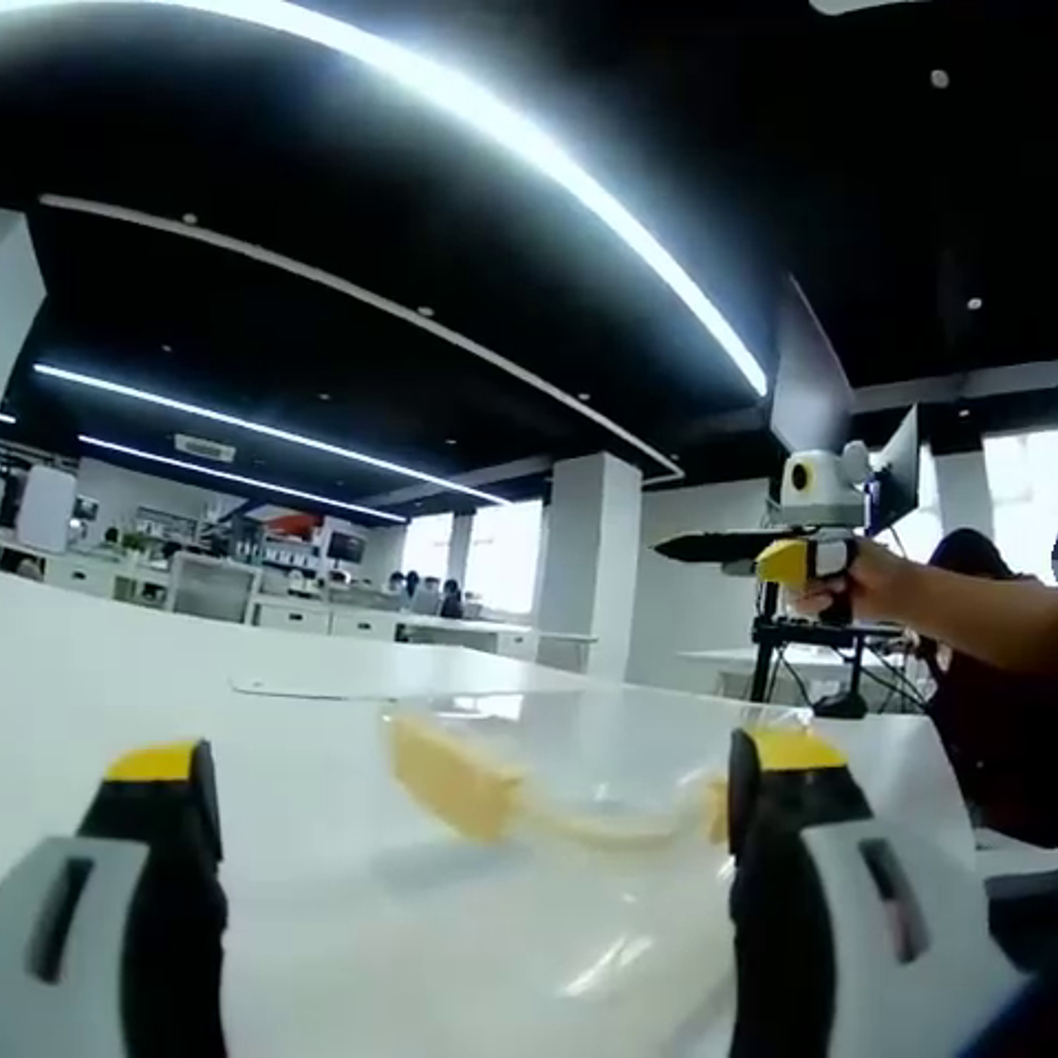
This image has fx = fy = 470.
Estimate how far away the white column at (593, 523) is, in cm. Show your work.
Real size ≈ 183.2 cm
Edges: (583, 632), (601, 454)
Apparent size = √((601 - 583)² + (632 - 454)²) = 179 px
Depth = focal length × real size / apparent size = 470 × 183.2 / 179 = 481.0 cm
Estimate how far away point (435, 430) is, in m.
4.825
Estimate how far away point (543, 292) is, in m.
2.686
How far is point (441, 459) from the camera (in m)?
5.559
